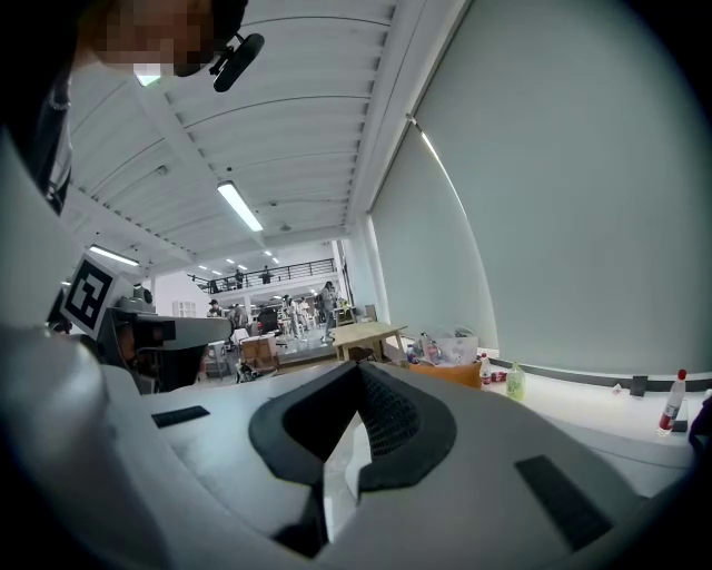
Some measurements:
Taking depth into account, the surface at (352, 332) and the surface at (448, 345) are 116 cm apart.
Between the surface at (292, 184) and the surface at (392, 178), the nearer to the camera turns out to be the surface at (392, 178).
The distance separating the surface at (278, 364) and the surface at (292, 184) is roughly 330 cm.
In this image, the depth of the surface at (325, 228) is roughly 373 cm.
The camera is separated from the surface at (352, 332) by 205 cm.
